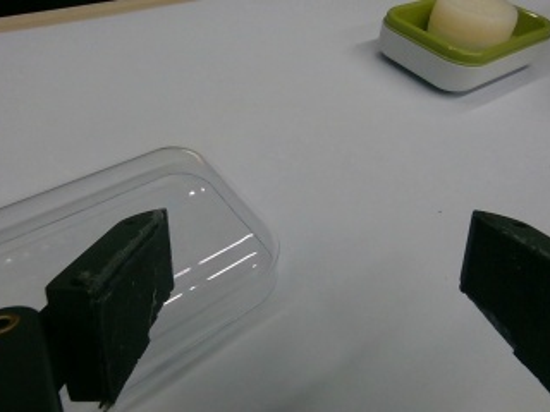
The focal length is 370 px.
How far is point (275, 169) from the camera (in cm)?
22.5
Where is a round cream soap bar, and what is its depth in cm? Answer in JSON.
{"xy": [473, 23], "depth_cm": 27.8}
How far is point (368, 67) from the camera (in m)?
0.311
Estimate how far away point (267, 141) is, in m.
0.241
